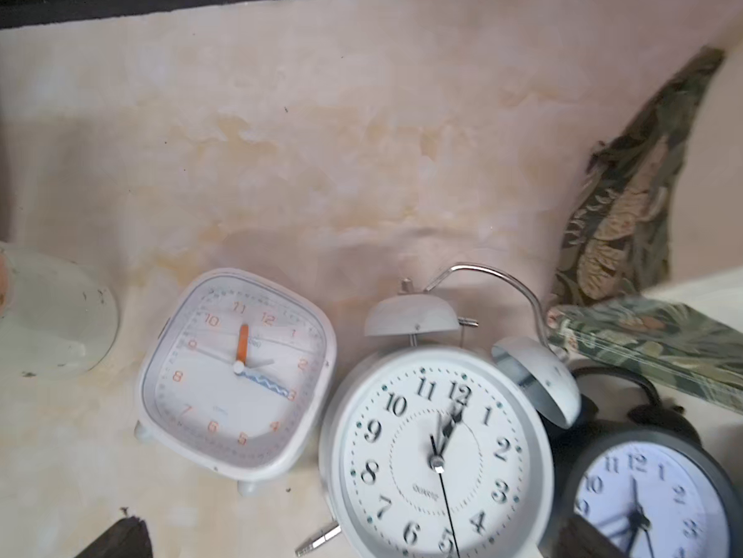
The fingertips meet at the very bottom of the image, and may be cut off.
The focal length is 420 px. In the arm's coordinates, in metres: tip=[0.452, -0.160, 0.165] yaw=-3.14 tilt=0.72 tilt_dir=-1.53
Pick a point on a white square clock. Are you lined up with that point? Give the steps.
White square clock: at (235, 375)
Spot straight below the gripper: (349, 479)
Error right in the image: about -0.058 m
Error up in the image: about 0.046 m
Image right, in the arm's axes = (cos(yaw), sin(yaw)) = (cos(-3.14), sin(-3.14)) = (-1.000, -0.002)
Image up, in the arm's axes = (-sin(yaw), cos(yaw)) = (0.002, -1.000)
Move = error right * image right + error up * image up = -0.058 * (-1.000, -0.002) + 0.046 * (0.002, -1.000) = (0.058, -0.046) m
Goal = tip + move = (0.452, -0.160) + (0.058, -0.046) = (0.510, -0.206) m
Length of the move = sqrt(0.058^2 + (-0.046)^2) = 0.074 m
Lined up (within 0.02 m)? 0.074 >= 0.02, so no
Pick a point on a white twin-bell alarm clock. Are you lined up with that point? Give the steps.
White twin-bell alarm clock: at (435, 466)
Spot straight below the gripper: (349, 479)
Error right in the image: about 0.039 m
Error up in the image: about 0.006 m
Image right, in the arm's axes = (cos(yaw), sin(yaw)) = (cos(-3.14), sin(-3.14)) = (-1.000, -0.002)
Image up, in the arm's axes = (-sin(yaw), cos(yaw)) = (0.002, -1.000)
Move = error right * image right + error up * image up = 0.039 * (-1.000, -0.002) + 0.006 * (0.002, -1.000) = (-0.039, -0.006) m
Goal = tip + move = (0.452, -0.160) + (-0.039, -0.006) = (0.413, -0.166) m
Length of the move = sqrt((-0.039)^2 + (-0.006)^2) = 0.039 m
Lined up (within 0.02 m)? 0.039 >= 0.02, so no
